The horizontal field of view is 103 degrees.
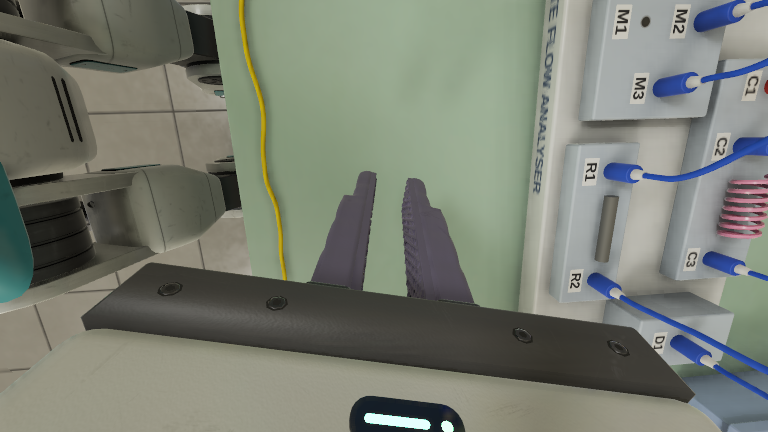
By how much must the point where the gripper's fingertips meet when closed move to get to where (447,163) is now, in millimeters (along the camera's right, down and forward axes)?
(55, -32, 77)

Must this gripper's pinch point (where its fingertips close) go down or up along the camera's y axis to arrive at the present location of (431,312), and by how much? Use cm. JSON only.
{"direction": "down", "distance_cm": 4.0}

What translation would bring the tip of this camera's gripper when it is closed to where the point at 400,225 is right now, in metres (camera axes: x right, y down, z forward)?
(0.012, 0.026, 0.088)

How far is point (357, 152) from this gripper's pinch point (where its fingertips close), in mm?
84

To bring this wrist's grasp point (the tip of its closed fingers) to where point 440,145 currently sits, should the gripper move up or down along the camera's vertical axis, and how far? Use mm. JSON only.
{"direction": "up", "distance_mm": 48}

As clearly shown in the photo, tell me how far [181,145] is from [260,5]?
0.95 metres

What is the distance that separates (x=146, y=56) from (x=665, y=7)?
1.814ft

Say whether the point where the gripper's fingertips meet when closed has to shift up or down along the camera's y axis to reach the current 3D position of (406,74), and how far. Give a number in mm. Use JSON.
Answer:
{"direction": "up", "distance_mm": 104}

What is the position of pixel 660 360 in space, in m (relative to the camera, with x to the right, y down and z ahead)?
(0.066, 0.034, 0.073)

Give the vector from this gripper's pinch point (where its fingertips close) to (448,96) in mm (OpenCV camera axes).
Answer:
(53, -88, 62)

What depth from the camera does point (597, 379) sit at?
6.5cm

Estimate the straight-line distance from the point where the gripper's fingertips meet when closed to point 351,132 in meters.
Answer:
0.09

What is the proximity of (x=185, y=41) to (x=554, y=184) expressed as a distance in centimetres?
54.4

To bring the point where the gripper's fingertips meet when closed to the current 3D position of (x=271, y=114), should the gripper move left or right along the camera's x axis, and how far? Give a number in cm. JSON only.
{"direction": "left", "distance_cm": 9.9}

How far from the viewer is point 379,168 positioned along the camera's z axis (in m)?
0.28

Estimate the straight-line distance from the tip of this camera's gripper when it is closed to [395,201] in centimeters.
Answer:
8.2

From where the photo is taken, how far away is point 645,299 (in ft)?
0.96

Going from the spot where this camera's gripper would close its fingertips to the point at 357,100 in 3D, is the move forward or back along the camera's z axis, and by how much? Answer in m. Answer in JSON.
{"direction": "forward", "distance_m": 0.057}

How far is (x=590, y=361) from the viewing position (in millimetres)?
70

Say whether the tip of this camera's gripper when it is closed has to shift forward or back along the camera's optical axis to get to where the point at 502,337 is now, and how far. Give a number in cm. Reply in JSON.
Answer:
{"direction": "back", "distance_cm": 13.6}
